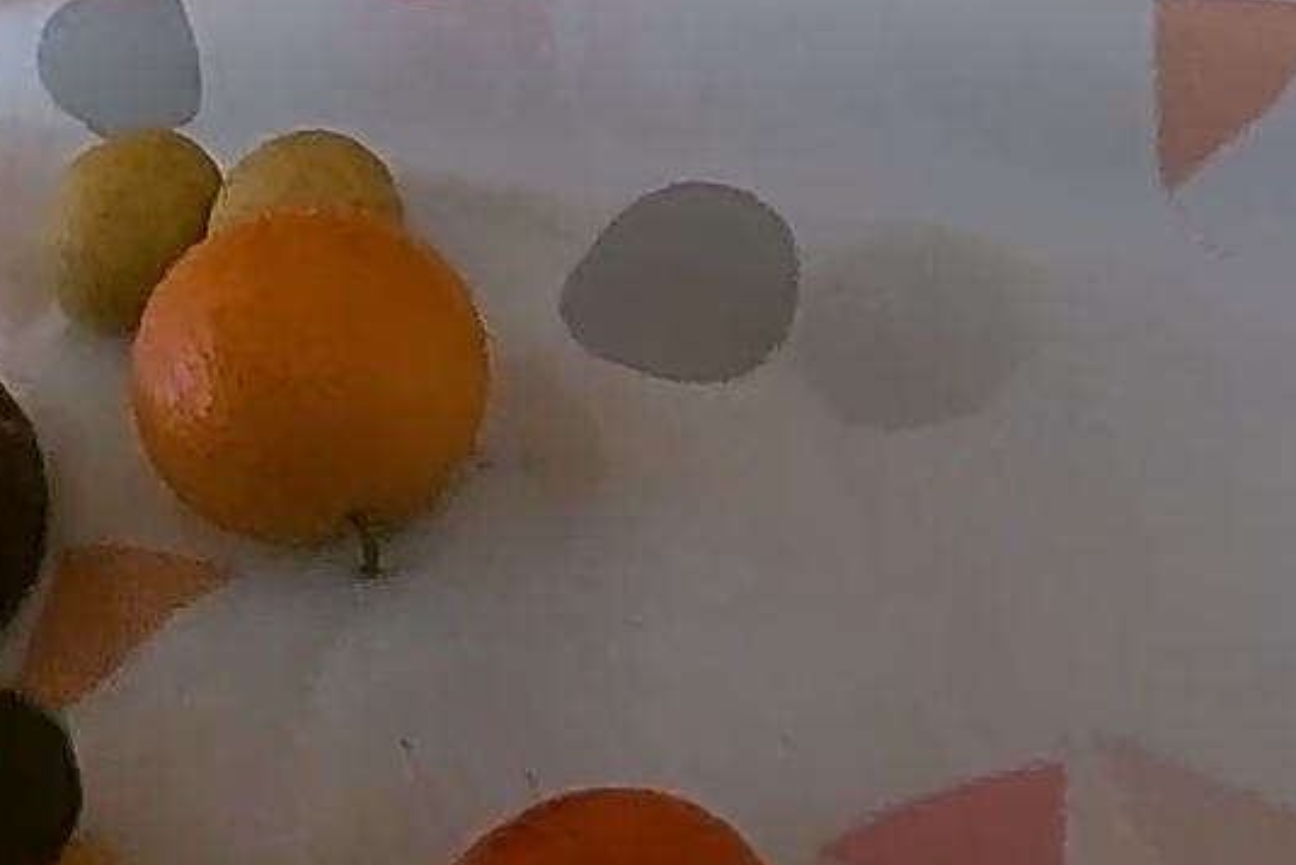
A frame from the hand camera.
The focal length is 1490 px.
If you kept only the pixel columns with index below width / 2, would the small orange fruit at (311,364) still be visible? -> Yes.
Calling sorted(objects, key=lambda o: o.y) on pixel coordinates with y pointing down, which is last, the small orange fruit at (311,364) or the small yellowish fruit at (136,199)? -> The small orange fruit.
Which way should the gripper drift, right or left, to bump into the small orange fruit at (311,364)? -> Left.
If the picture were mirrored top-to-bottom, would the small yellowish fruit at (136,199) then sit nearer the top edge than the small orange fruit at (311,364)? -> No.
If the robot was trying to centre the small yellowish fruit at (136,199), did its aim overshoot to the left? -> No.
